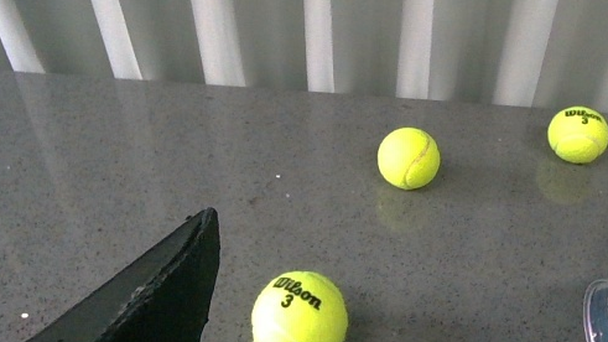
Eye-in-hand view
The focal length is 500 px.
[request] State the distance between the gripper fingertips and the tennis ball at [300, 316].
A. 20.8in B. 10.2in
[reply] B. 10.2in
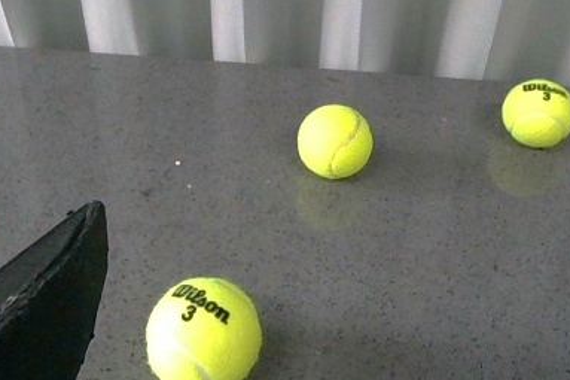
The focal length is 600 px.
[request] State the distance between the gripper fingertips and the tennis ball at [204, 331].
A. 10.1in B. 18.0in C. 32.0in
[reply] A. 10.1in
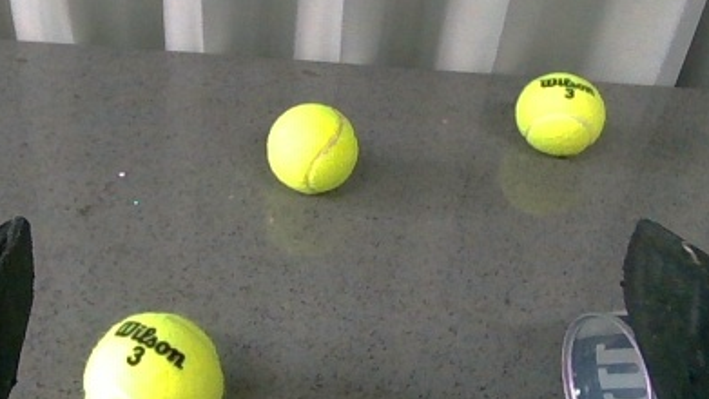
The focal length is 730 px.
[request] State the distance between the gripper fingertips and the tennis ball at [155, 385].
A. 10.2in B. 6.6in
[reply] A. 10.2in
